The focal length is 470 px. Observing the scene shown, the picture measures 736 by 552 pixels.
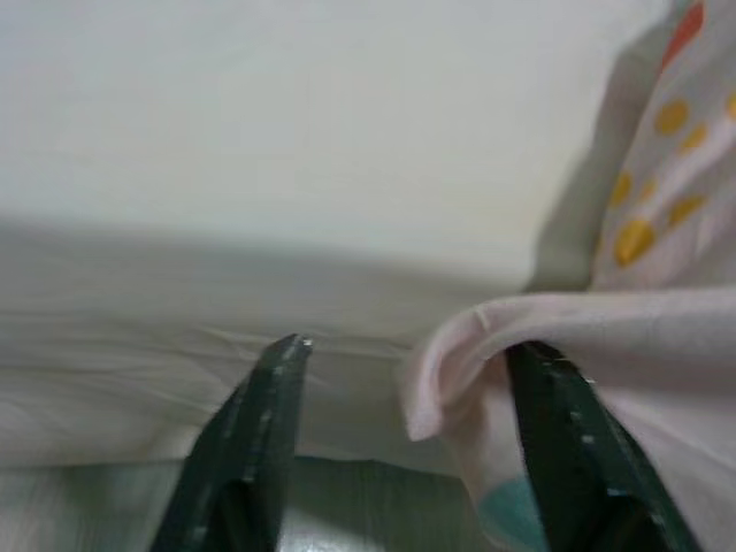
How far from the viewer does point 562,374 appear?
0.284ft

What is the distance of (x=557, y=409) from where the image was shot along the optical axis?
83 mm

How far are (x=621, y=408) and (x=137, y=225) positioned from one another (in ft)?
0.627

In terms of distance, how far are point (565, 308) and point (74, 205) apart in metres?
0.201

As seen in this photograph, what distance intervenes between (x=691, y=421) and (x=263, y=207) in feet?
0.561

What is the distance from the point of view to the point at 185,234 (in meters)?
0.204

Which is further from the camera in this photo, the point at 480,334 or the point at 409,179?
the point at 409,179

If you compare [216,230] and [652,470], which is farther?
[216,230]

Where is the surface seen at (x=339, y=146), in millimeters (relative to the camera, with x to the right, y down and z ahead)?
(-15, -60, 220)

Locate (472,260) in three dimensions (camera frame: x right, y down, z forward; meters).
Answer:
(0.046, -0.007, 0.215)

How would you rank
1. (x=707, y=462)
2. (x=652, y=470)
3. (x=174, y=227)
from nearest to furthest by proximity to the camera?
(x=652, y=470) → (x=707, y=462) → (x=174, y=227)

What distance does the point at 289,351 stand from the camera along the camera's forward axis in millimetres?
95

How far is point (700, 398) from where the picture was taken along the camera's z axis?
10.0 centimetres

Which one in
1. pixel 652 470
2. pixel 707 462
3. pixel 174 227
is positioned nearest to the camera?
pixel 652 470

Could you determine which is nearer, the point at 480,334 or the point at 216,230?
the point at 480,334

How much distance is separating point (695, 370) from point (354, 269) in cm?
14.1

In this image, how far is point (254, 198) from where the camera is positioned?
0.686 ft

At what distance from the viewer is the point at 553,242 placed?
0.223m

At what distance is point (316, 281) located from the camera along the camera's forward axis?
0.214 metres

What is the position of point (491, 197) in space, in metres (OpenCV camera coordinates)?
(0.058, -0.038, 0.227)

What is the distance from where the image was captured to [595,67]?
0.270m

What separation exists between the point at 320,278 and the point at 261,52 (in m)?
0.115
